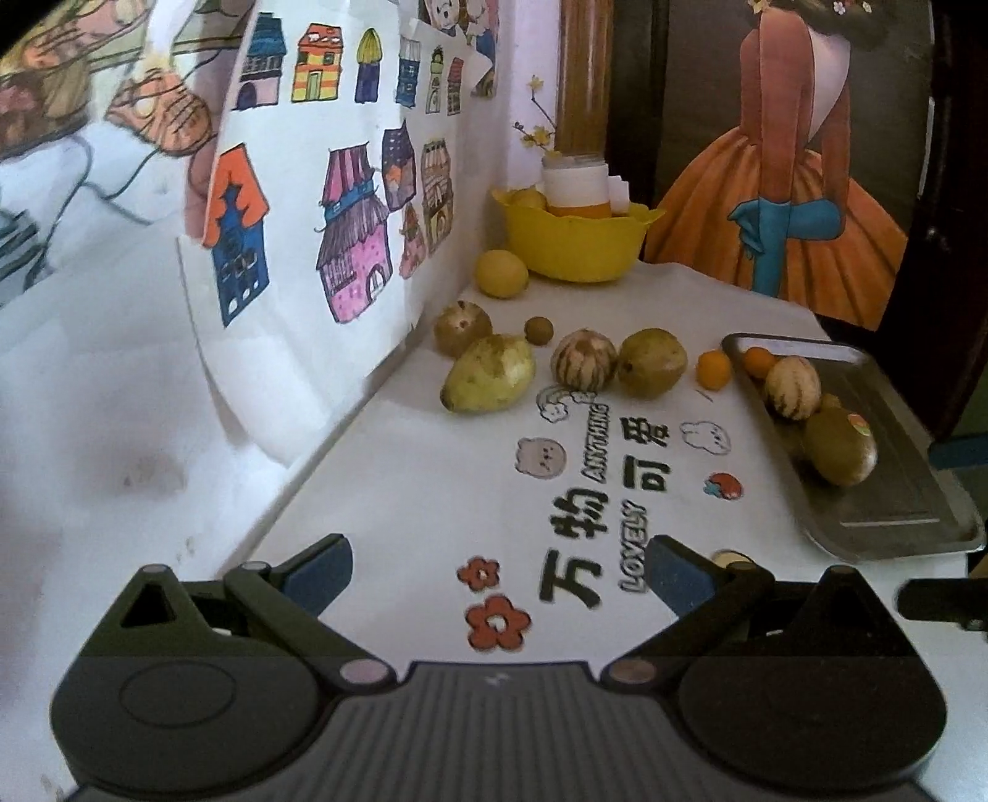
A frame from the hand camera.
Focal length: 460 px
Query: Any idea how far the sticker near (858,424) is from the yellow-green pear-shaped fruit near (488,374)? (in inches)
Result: That's roughly 10.9in.
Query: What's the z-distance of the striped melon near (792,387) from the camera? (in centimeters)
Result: Depth: 32.5cm.
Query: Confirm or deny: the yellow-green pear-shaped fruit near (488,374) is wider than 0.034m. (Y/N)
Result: Y
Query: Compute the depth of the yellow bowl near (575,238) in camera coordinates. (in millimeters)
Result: About 483mm from the camera.
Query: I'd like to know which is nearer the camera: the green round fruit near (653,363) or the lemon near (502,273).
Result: That would be the green round fruit.
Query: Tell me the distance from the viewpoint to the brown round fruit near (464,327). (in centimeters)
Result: About 38.1cm.
